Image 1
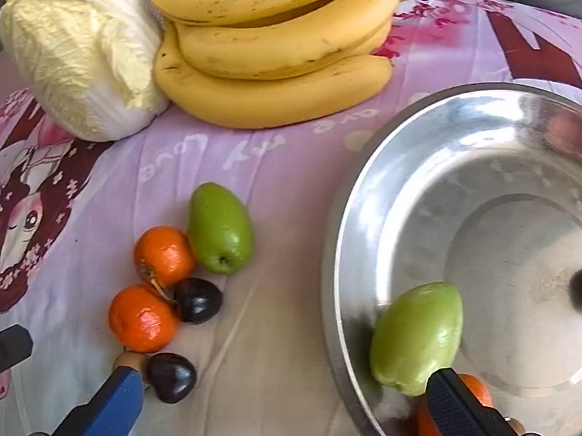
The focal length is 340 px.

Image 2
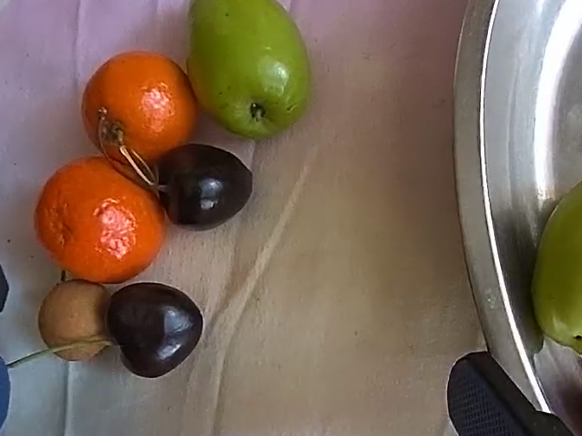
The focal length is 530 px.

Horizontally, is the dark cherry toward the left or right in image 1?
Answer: left
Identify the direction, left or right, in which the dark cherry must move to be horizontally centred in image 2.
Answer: right
